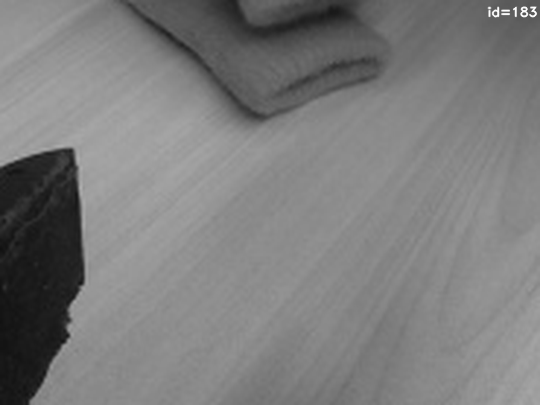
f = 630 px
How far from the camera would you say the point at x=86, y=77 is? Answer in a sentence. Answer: The photo places the point at x=86, y=77 at a depth of 19.8 centimeters.
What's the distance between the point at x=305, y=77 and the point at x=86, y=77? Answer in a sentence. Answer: In the real scene, the point at x=305, y=77 and the point at x=86, y=77 are separated by 7.0 centimeters, point to point.
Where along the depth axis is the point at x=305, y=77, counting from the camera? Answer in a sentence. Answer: The point at x=305, y=77 appears at a camera distance of 19.1 centimeters.
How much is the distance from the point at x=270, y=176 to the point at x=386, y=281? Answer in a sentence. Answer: From the point at x=270, y=176 to the point at x=386, y=281 it is 4.4 centimeters.
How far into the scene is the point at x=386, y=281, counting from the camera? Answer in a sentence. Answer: The depth of the point at x=386, y=281 is 16.8 centimeters.
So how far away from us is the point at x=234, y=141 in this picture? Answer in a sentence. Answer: The distance from the camera to the point at x=234, y=141 is 18.9 centimeters.
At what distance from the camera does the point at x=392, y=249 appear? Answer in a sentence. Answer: From the lens, the point at x=392, y=249 is about 17.3 centimeters away.
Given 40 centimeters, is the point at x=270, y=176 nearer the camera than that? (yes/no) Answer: yes
